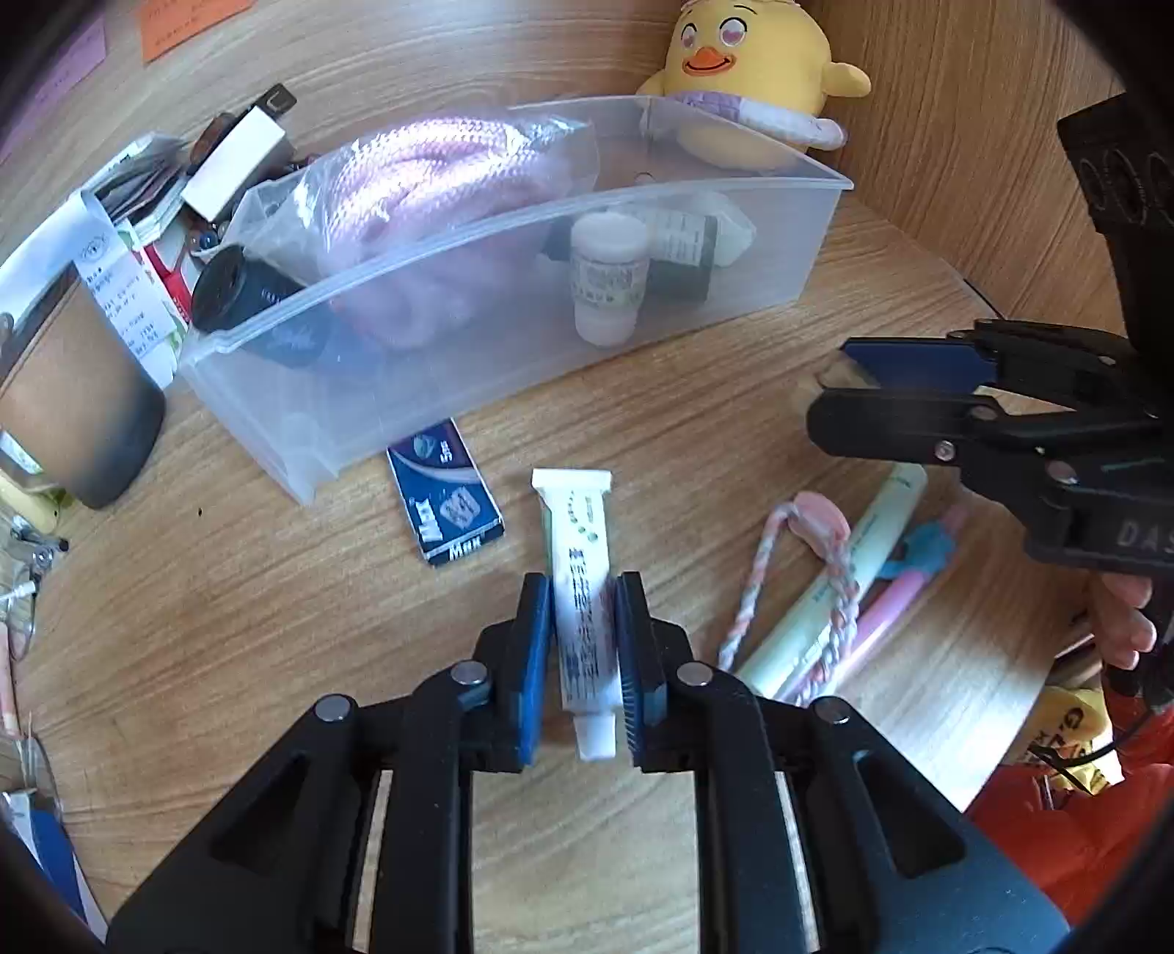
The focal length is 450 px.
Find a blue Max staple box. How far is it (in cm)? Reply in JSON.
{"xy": [444, 503], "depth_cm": 13.8}
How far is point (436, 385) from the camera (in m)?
0.14
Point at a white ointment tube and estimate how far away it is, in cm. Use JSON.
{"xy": [577, 580], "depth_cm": 12.0}
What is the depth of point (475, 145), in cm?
8.9
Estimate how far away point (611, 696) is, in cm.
10.8
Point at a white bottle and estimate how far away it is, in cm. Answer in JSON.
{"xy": [604, 278], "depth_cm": 14.1}
